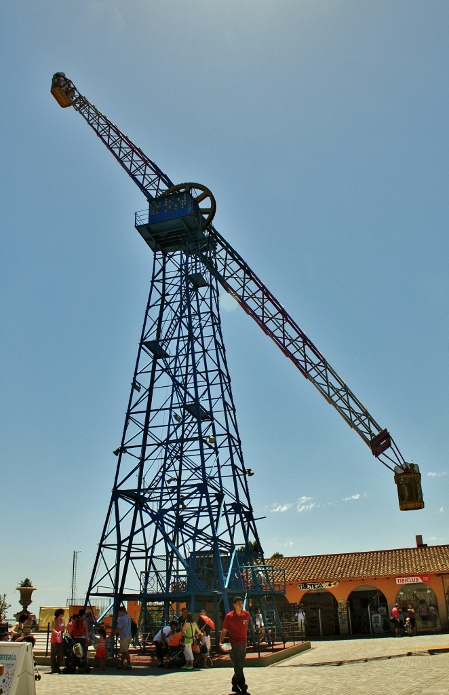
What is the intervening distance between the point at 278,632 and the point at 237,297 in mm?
14406

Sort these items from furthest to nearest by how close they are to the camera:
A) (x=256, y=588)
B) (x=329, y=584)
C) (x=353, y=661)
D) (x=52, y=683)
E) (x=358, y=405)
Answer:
1. (x=329, y=584)
2. (x=358, y=405)
3. (x=256, y=588)
4. (x=353, y=661)
5. (x=52, y=683)

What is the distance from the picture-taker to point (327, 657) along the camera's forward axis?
59.4 feet

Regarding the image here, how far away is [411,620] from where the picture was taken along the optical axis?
28.0 m

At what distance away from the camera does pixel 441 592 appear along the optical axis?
2986 centimetres

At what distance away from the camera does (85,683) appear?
39.5 ft

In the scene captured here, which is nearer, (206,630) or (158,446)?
(206,630)

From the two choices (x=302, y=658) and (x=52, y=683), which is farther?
(x=302, y=658)

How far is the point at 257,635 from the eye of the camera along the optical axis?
16.6 m

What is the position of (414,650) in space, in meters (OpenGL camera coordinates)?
(5.67, -9.05, -18.23)

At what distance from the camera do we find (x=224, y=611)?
20734 millimetres

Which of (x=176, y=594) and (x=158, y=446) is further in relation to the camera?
(x=158, y=446)

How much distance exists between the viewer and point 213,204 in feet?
86.9

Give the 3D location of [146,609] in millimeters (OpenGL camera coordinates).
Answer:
(-2580, -8708, -20266)

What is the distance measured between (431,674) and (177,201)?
64.5 ft

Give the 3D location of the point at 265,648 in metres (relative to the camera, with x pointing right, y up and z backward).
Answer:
(1.26, -9.25, -18.77)

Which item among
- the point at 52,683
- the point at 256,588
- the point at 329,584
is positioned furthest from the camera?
the point at 329,584

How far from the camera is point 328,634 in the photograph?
32406mm

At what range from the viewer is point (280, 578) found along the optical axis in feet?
113

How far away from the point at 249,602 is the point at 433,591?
11.9 m

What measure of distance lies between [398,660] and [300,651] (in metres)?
5.61

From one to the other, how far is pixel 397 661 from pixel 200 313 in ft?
47.7

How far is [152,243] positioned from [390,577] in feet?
66.4
